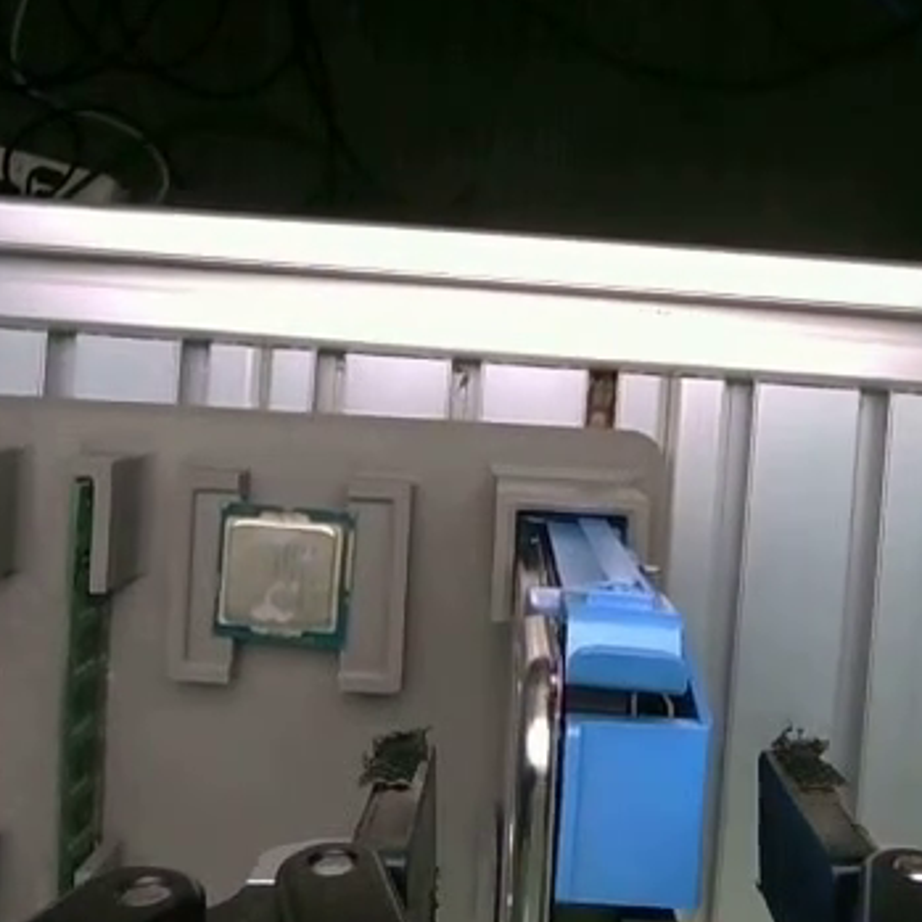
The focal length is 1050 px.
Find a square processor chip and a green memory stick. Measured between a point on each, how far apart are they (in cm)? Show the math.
Square processor chip: at (281, 579), depth ≈ 28.3 cm
Green memory stick: at (80, 677), depth ≈ 27.6 cm
Difference across the image ≈ 5.8 cm
Depth difference = 28.3 − 27.6 = 0.7 cm
Total distance = √(difference across the image² + depth difference²) = √(5.8² + 0.7²) = 5.8 cm
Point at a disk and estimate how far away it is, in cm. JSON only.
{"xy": [611, 693], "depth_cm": 15.2}
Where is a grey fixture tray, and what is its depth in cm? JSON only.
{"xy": [434, 508], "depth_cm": 29.5}
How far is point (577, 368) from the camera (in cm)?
30.4
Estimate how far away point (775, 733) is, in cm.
30.4
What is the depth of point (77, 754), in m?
0.28
